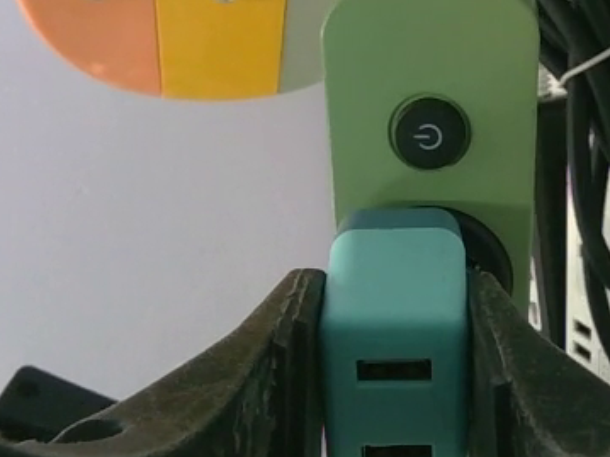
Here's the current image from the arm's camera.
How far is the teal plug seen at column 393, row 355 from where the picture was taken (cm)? 12.9 cm, roughly.
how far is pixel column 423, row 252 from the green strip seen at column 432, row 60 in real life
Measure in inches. It's about 1.5 in.
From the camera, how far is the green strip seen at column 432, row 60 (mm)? Approximately 143 mm.
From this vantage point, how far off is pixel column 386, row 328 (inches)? 5.1 in or so.
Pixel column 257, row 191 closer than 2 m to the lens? Yes.
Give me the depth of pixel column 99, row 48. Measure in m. It's roughly 0.488 m from the lens.
